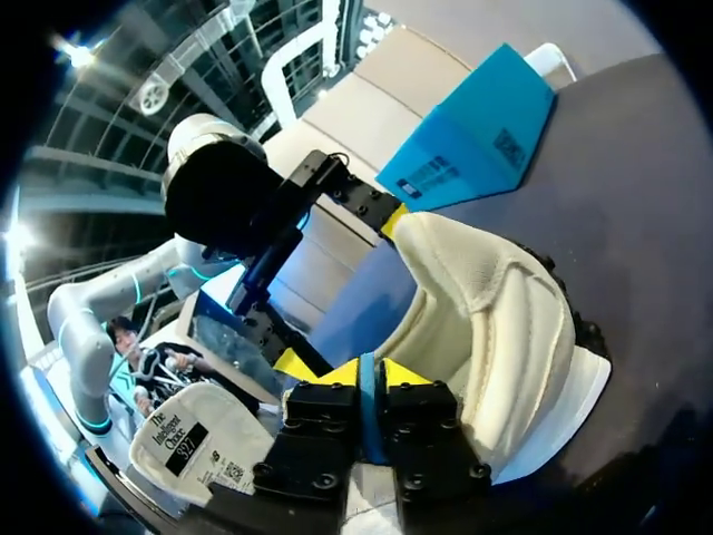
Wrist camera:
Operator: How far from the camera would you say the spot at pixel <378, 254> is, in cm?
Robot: It's about 67.6 centimetres away.
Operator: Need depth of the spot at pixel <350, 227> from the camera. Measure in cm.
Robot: Roughly 184.1 centimetres.
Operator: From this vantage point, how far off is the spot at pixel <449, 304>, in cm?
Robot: Maybe 11.2 centimetres.
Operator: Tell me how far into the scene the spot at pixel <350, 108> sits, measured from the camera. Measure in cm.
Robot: 188.7 centimetres.
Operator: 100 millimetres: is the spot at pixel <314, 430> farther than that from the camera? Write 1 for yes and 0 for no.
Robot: 0
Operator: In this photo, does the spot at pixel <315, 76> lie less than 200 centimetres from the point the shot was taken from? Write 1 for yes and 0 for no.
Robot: 0
